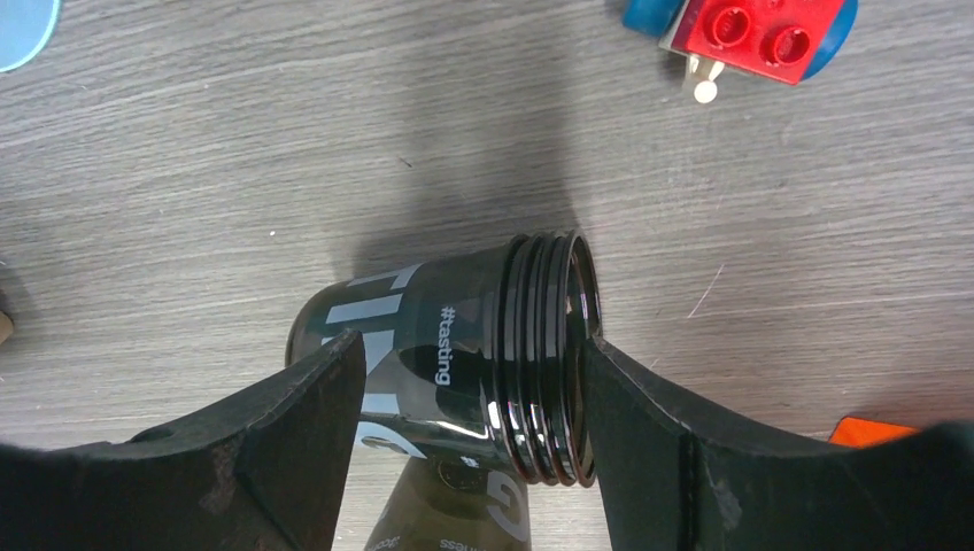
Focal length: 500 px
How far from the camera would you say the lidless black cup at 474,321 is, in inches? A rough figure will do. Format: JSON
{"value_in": 6}
